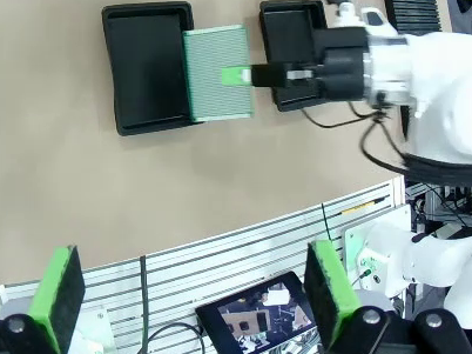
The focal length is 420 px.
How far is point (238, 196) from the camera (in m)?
0.701
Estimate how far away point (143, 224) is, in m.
0.638
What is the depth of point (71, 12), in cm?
59.6
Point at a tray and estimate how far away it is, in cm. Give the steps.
Location: (142, 33)
Edge pixels: (145, 4), (161, 130)
Size in the image = √((161 - 145)² + (130 - 4)²) = 127 px
True size ≈ 19.0 cm
Depth = focal length · true size / size in the image = 420 · 19.0 / 127 = 62.8 cm
